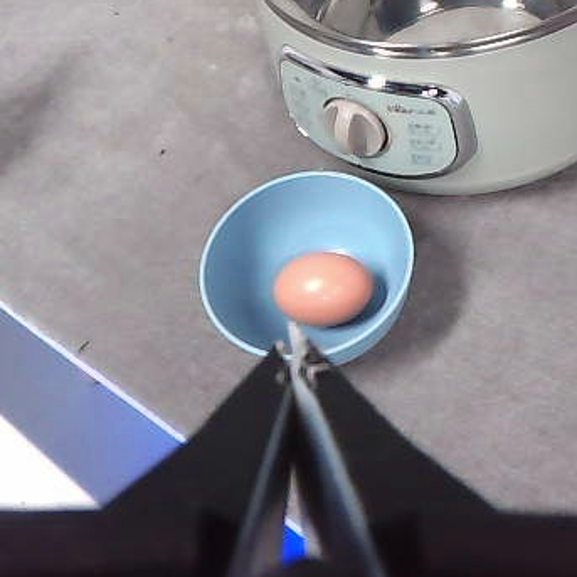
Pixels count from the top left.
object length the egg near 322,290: 58 mm
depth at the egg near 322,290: 422 mm
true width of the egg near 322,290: 41 mm
